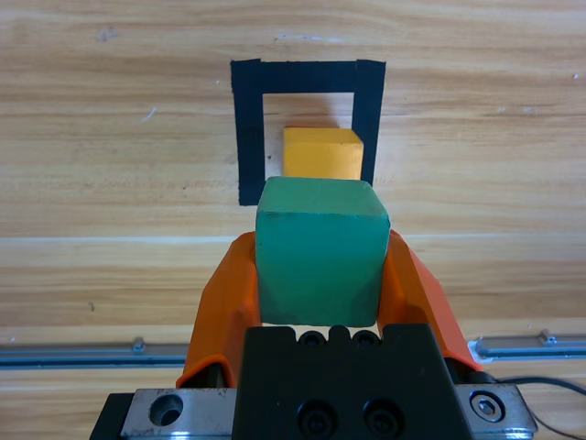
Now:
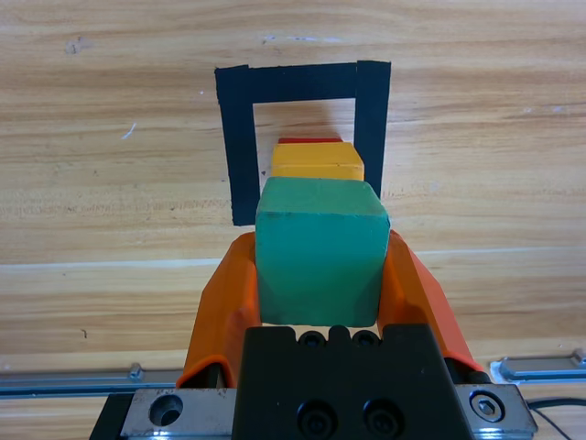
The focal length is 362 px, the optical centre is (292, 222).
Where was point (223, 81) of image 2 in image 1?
[238, 72]
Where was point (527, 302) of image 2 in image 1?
[501, 285]
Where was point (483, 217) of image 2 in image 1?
[463, 204]
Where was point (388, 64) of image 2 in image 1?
[383, 64]
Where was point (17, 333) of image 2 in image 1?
[27, 305]
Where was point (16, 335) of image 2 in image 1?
[26, 308]
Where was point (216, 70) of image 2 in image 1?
[232, 62]
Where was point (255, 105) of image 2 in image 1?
[264, 96]
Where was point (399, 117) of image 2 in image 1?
[391, 111]
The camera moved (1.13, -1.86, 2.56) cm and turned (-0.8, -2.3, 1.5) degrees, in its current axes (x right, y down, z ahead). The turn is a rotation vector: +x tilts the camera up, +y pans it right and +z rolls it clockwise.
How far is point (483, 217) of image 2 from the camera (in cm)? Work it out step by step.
In image 1: (463, 204)
Lens distortion: small
Without the rotation = (463, 204) rotated by (0.8, 2.3, -1.5) degrees = (481, 194)
Disparity in y = 194 − 217 = -23 px
Pixels from centre = 194 − 222 = -28 px
Depth = (focal length × move down − pixels from centre × move ahead) / disparity = (362 × (-1.86) − (-28) × 2.56) / (-23) = (-673.32 − (-71.68)) / (-23) = -601.64 / (-23) = 26.2 cm
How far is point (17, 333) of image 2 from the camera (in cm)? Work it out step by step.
In image 1: (27, 305)
Lens distortion: small
Without the rotation = (27, 305) rotated by (0.8, 2.3, -1.5) degrees = (52, 304)
Disparity in x = 52 − 17 = 35 px
Pixels from centre = 52 − 292 = -240 px
Depth = (focal length × move right − pixels from centre × move ahead) / disparity = (362 × 1.13 − (-240) × 2.56) / 35 = (409.06 − (-614.4)) / 35 = 1023.46 / 35 = 29.2 cm
